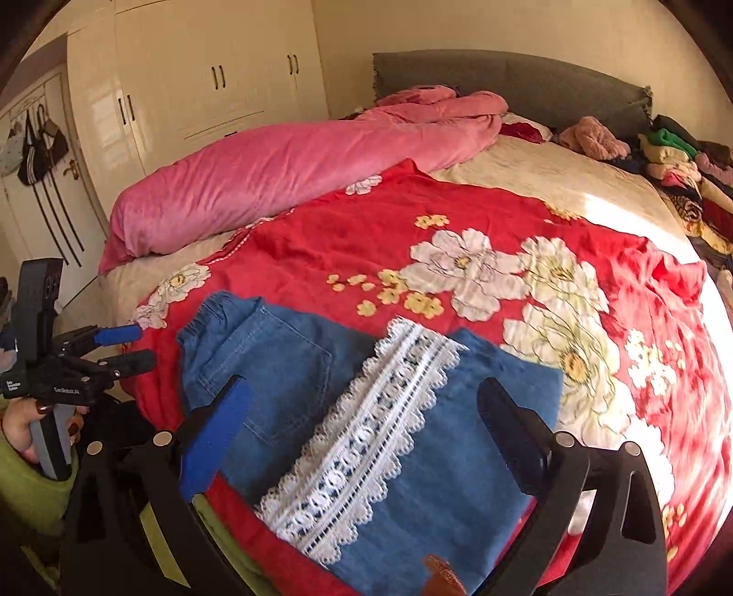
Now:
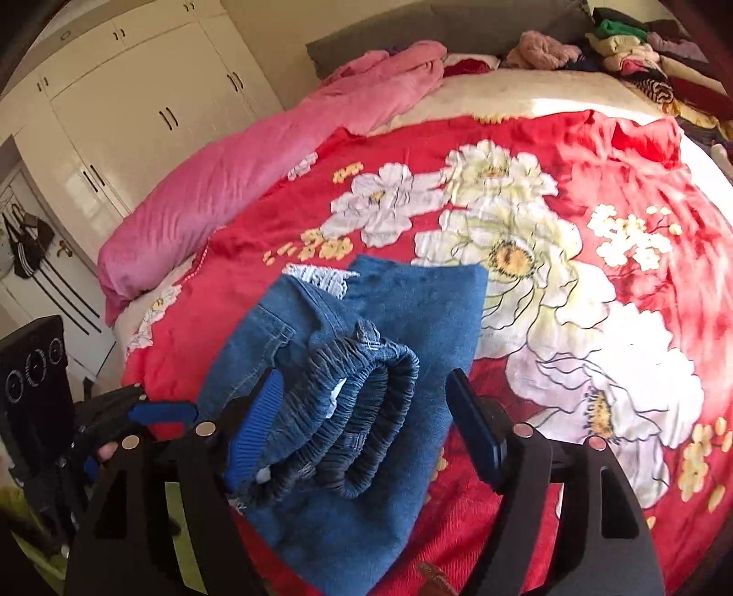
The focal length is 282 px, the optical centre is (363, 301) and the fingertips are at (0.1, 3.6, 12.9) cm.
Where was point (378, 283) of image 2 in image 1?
[486, 363]
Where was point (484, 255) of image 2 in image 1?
[556, 357]
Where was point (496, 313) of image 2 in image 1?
[564, 410]
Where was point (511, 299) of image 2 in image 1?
[573, 400]
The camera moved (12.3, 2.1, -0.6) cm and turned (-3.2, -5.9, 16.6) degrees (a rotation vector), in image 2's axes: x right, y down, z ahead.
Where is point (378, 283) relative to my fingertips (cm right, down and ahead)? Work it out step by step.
In image 1: (486, 363)
Lens distortion: too large to triangulate
Estimated depth ≈ 20.9 cm
Right of the camera = (x - centre x) * depth / focal length = (378 - 363) * 20.9 / 282 = 1.1 cm
Down from the camera = (y - centre y) * depth / focal length = (283 - 301) * 20.9 / 282 = -1.3 cm
Offset = (right, down, depth) - fingertips = (1.1, -1.3, 20.9) - (0.1, 3.6, 12.9) = (1.0, -4.9, 8.0) cm
Between the fingers? no
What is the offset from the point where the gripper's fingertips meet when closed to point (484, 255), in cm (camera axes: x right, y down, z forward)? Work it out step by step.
In image 1: (556, 357)
Lens distortion: too large to triangulate
Estimated depth ≈ 21.8 cm
Right of the camera ≈ 10.1 cm
Down from the camera ≈ -3.9 cm
Offset = (right, down, depth) - fingertips = (10.1, -3.9, 21.8) - (0.1, 3.6, 12.9) = (10.0, -7.5, 8.9) cm
Between the fingers? no
